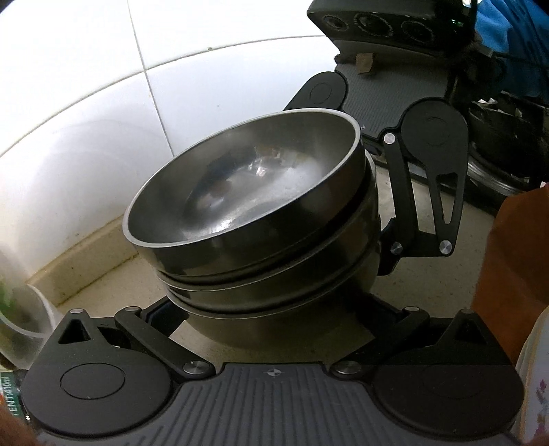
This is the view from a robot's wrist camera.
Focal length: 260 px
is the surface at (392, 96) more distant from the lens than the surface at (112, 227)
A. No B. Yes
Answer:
A
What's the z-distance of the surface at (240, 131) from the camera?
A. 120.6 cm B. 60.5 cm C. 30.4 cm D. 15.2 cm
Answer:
D
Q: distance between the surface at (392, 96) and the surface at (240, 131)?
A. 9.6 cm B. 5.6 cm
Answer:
A
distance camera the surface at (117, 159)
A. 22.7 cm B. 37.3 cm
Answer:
A
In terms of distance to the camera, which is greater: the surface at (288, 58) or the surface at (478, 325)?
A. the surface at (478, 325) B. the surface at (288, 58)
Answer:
B
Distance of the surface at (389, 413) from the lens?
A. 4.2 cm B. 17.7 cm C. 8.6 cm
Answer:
A
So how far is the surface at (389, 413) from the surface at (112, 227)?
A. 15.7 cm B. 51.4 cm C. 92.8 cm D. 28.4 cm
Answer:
D
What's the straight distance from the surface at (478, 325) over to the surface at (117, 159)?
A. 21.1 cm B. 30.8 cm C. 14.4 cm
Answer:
B
